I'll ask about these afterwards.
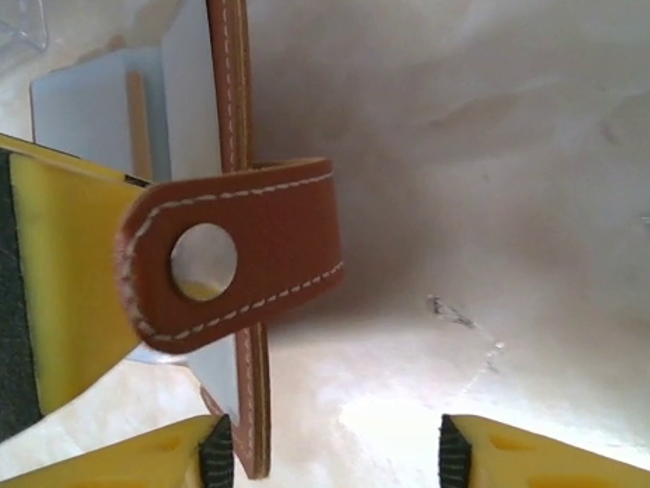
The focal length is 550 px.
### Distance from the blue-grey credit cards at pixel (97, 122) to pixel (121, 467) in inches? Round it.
5 inches.

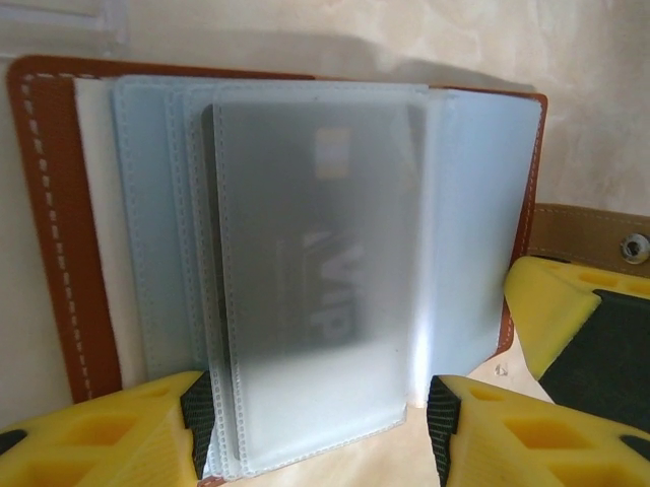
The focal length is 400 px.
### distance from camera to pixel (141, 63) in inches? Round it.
3 inches.

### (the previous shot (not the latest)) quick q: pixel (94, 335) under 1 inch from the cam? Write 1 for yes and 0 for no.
0

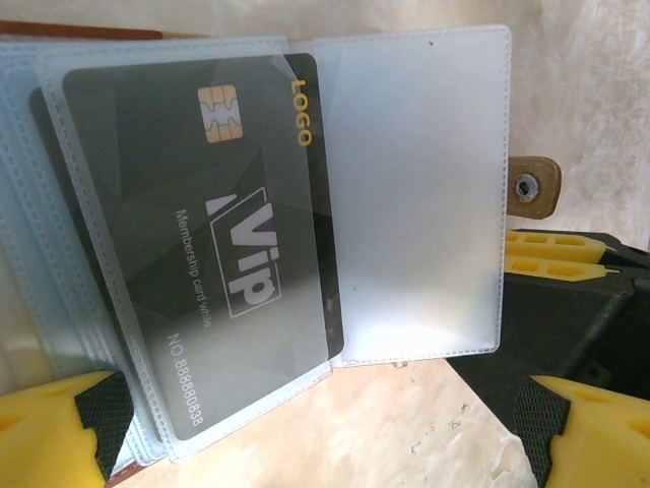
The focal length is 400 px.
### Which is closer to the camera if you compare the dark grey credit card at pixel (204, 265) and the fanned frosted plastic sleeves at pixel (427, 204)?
The dark grey credit card.

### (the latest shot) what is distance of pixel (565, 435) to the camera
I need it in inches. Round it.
3 inches.

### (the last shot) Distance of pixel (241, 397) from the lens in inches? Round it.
4 inches.

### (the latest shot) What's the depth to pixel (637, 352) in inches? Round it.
4 inches.

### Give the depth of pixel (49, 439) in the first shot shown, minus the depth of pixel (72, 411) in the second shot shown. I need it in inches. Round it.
7 inches.

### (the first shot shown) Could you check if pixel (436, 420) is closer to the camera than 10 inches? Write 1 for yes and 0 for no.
1

